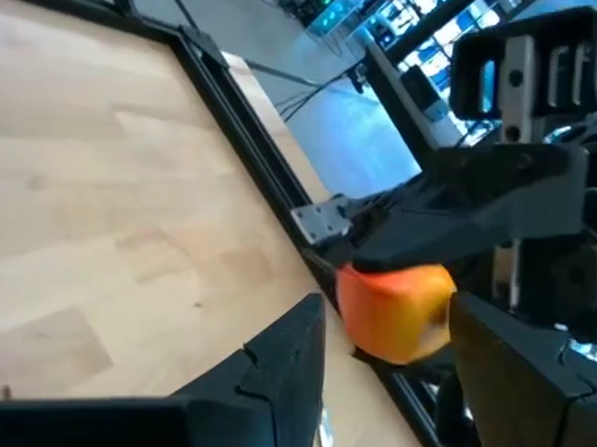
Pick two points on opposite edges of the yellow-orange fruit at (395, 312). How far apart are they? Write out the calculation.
True size ≈ 2.3 cm
Edge pixels: (395, 363), (396, 271)
Apparent size = √((396 − 395)² + (363 − 271)²) = 92 px
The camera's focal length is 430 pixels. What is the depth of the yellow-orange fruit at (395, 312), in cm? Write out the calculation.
Distance from the camera = focal length × true size / apparent size = 430 × 2.3 / 92 = 10.7 cm
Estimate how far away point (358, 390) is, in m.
0.488
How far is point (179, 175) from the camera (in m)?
0.447
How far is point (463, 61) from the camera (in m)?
0.178
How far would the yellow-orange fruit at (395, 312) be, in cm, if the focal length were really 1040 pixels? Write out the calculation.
Distance from the camera = focal length × true size / apparent size = 1040 × 2.3 / 92 = 26.0 cm
